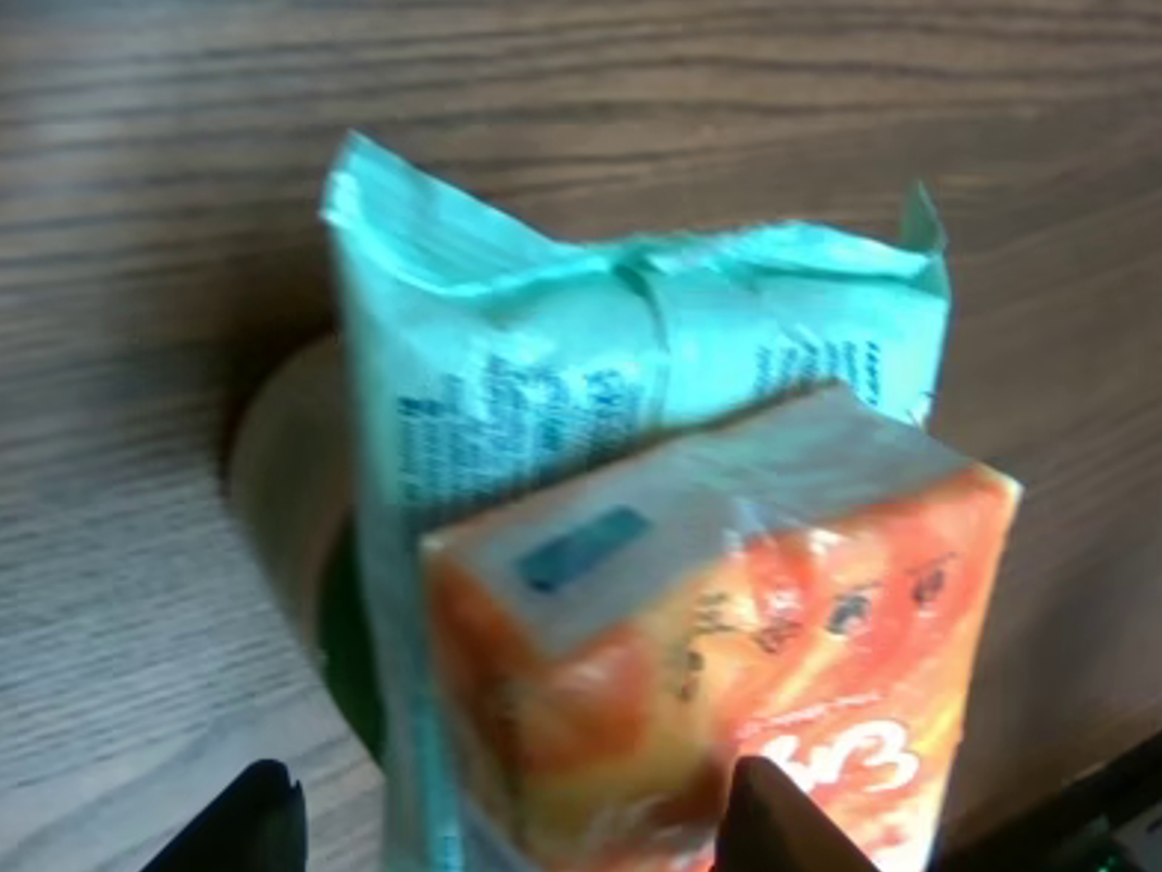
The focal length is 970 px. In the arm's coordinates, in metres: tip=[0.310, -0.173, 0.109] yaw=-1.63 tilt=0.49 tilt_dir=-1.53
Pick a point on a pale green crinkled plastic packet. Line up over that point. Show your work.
Pale green crinkled plastic packet: pixel (540, 348)
Where the gripper would land: (485, 811)
Gap right in the picture ≈ 0.012 m
Gap up in the picture ≈ 0.042 m
Picture right, in the arm's axes = (cos(yaw), sin(yaw)) = (cos(-1.63), sin(-1.63)) = (-0.059, -0.998)
Picture up, in the arm's axes = (-sin(yaw), cos(yaw)) = (0.998, -0.059)
Move = gap right × picture right + gap up × picture up = 0.012 × (-0.059, -0.998) + 0.042 × (0.998, -0.059) = (0.041, -0.014) m
Target = tip + move = (0.310, -0.173) + (0.041, -0.014) = (0.351, -0.187) m
Length of the move = √(0.041² + (-0.014)²) = 0.043 m
Lined up to begin with (within 0.02 m)? 0.043 ≥ 0.02, so no
